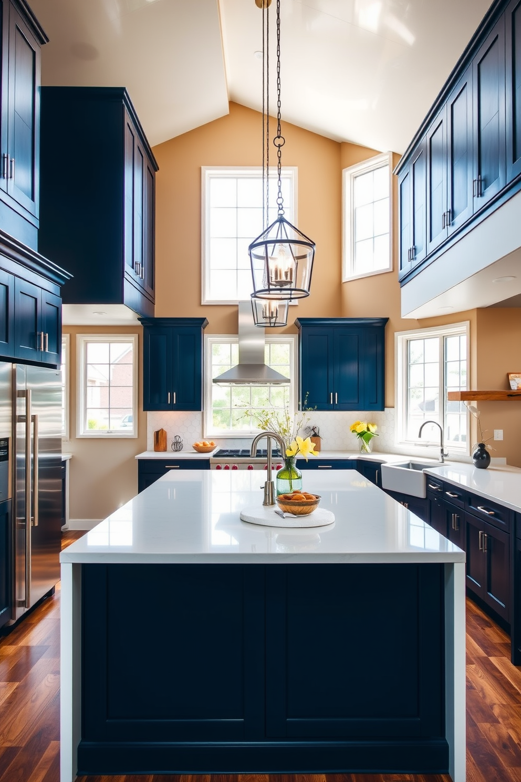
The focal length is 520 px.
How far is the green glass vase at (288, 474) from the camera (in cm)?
263.7
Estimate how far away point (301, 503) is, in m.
2.43
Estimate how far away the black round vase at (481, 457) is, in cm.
423.8
